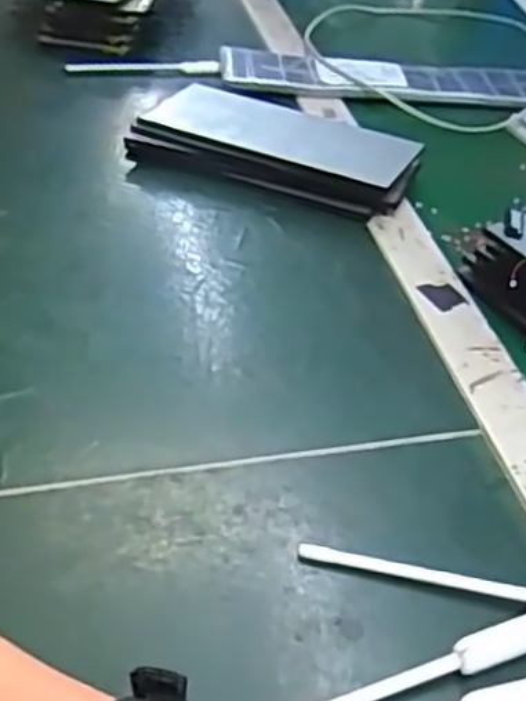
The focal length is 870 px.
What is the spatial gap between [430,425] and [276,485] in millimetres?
91

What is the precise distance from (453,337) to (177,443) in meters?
0.18

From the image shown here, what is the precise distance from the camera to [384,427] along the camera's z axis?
1.464 ft

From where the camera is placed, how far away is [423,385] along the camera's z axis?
0.47 m

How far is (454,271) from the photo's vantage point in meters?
0.56

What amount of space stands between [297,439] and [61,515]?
11.8 centimetres

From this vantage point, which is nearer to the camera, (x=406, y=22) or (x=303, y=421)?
(x=303, y=421)

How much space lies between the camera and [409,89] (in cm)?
76.3

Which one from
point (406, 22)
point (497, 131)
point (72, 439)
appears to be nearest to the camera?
point (72, 439)

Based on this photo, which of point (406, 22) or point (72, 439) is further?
point (406, 22)

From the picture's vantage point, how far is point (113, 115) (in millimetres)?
720

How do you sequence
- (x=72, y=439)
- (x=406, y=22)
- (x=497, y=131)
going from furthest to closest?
(x=406, y=22) > (x=497, y=131) > (x=72, y=439)

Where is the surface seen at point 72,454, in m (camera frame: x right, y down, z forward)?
(-0.089, 0.050, 0.421)

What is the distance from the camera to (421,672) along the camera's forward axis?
1.093 ft

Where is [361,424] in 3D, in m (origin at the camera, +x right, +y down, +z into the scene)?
(0.051, 0.038, 0.445)

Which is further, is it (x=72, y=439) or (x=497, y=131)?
(x=497, y=131)

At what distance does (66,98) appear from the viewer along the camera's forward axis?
29.62 inches

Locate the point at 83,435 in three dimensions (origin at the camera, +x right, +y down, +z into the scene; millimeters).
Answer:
(-87, 42, 432)

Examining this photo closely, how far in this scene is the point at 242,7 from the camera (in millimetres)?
919

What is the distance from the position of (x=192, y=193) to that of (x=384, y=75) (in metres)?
0.25

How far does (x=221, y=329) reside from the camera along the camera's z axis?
1.638 feet

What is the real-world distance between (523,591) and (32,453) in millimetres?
234

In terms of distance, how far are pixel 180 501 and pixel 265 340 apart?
0.12 m
